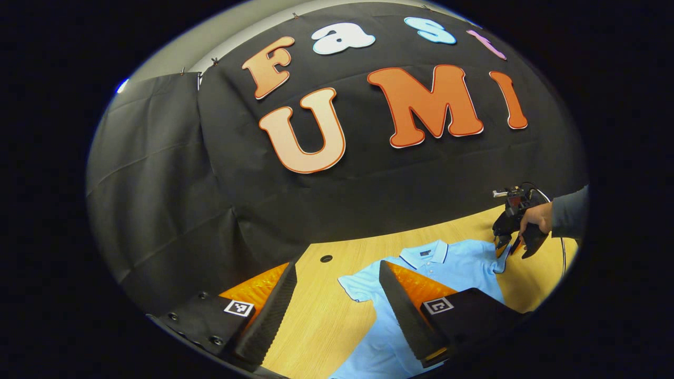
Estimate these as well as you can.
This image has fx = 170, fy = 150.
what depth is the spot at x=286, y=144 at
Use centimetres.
62.1 centimetres.
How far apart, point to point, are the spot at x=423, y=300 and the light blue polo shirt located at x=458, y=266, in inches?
18.2 inches.
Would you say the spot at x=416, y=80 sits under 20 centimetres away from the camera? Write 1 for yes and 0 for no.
0
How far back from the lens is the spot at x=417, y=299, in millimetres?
77 millimetres.
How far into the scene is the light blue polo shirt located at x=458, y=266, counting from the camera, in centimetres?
36.6 centimetres.
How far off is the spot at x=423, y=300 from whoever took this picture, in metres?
0.074 metres.
